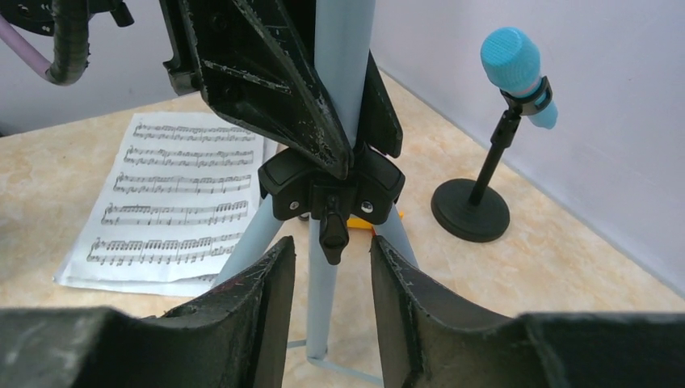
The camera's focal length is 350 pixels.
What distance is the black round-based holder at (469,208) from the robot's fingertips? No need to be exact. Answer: Approx. 393 millimetres
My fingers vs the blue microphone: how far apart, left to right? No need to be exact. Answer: Right by 144 millimetres
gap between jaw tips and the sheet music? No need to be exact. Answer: Approx. 379 millimetres
